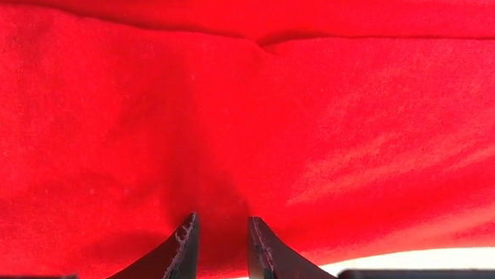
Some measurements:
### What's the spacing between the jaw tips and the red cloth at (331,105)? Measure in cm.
6.8 cm

